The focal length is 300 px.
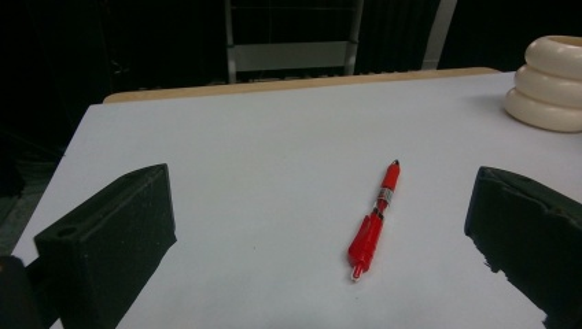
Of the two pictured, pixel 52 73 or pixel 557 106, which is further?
pixel 52 73

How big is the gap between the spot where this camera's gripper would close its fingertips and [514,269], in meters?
0.064

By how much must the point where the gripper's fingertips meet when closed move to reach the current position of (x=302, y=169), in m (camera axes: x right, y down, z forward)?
(0.001, -0.003, 0.172)

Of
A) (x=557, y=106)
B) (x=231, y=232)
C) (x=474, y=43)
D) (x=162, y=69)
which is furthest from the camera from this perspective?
(x=162, y=69)

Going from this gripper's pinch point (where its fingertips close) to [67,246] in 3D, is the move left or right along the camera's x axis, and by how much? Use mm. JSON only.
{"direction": "left", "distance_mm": 50}

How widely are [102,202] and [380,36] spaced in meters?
2.529

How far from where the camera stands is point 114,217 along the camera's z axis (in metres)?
0.063

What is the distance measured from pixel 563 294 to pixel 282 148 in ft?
0.876

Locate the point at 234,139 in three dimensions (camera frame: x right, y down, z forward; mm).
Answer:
(-63, -28, 329)

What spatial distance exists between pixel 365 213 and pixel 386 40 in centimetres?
239.8

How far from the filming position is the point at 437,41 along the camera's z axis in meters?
2.462

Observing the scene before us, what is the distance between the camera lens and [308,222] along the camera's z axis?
0.228 metres

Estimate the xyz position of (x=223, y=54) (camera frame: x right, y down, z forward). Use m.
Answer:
(-0.391, -0.637, 1.707)

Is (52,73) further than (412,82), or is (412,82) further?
(52,73)

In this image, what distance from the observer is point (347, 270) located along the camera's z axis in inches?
7.63

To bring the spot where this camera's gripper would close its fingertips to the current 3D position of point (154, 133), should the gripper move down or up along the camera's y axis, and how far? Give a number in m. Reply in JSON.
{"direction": "up", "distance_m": 0.043}

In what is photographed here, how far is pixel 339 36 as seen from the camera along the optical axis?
6.232 feet

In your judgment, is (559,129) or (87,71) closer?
(559,129)

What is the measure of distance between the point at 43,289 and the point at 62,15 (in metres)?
1.302

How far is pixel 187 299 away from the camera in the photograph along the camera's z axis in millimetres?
174

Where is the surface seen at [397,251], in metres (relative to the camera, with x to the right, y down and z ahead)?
(0.074, 0.061, 0.208)

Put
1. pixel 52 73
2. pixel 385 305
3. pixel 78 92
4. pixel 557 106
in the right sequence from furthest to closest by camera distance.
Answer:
pixel 78 92
pixel 52 73
pixel 557 106
pixel 385 305

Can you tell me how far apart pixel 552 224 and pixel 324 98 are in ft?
1.296

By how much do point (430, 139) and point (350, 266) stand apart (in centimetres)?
21.6

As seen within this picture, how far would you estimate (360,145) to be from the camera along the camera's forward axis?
32.8 centimetres

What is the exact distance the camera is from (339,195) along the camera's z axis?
25.6cm

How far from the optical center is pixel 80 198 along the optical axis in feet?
0.794
